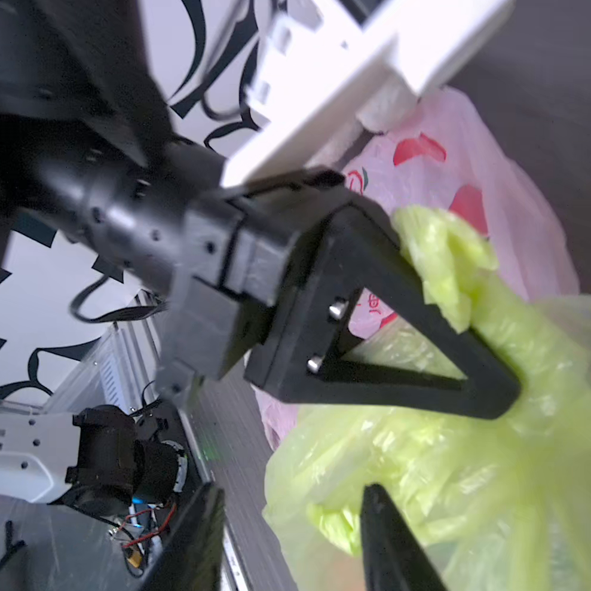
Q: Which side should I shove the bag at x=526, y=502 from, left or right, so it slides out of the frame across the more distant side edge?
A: Right.
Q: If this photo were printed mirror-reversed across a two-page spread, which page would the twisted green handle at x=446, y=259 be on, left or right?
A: Left.
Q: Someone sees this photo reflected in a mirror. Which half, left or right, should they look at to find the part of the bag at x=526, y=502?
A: Left.
